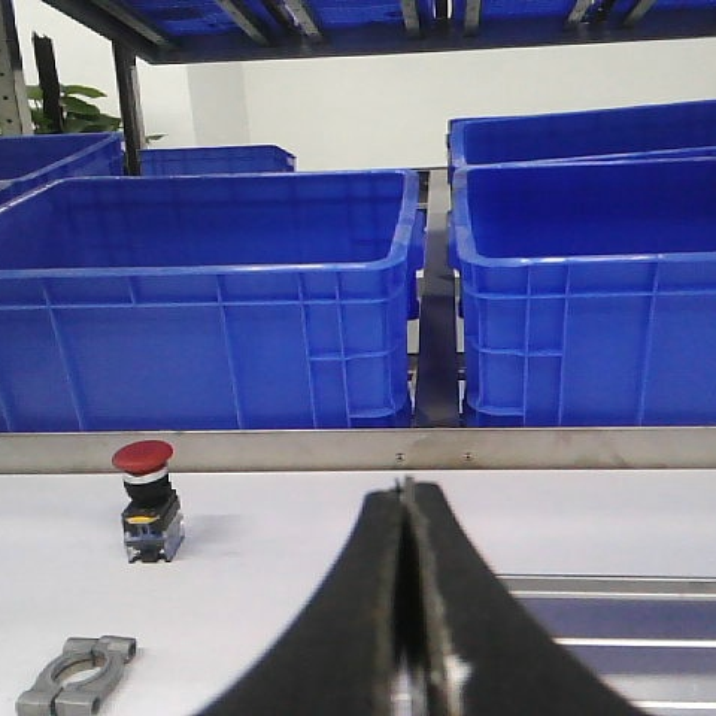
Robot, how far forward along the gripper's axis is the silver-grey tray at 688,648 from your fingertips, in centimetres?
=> Estimated 21.5 centimetres.
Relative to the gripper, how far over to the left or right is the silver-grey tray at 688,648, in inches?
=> 6.1 inches right or so.
